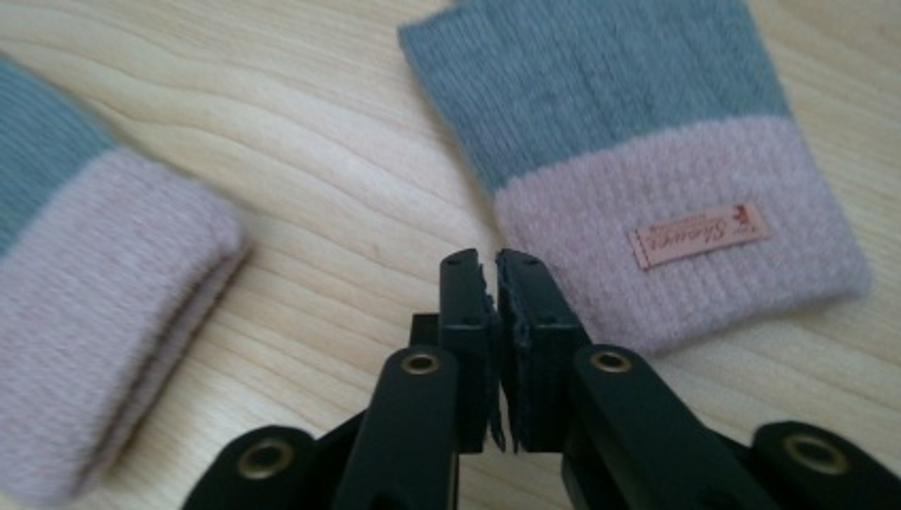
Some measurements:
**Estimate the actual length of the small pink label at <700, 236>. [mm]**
35 mm

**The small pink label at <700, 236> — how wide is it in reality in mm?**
11 mm

